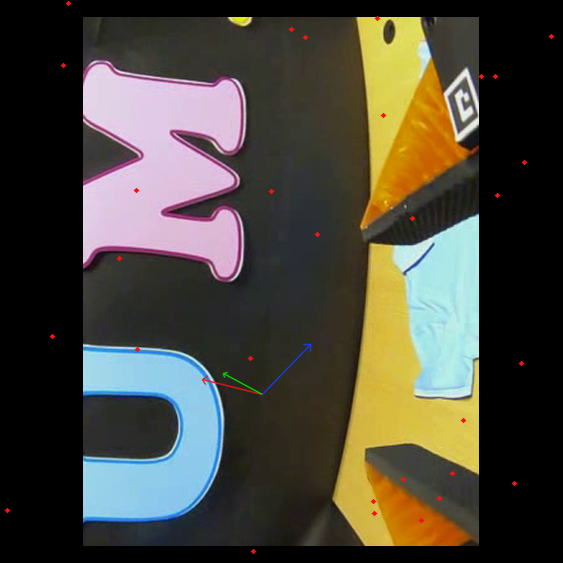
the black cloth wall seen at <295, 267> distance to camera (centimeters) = 70.5
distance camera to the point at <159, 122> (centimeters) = 59.7
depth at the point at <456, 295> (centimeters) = 54.9
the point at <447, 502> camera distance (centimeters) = 9.2
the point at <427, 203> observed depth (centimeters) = 11.5
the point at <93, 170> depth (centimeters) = 55.1
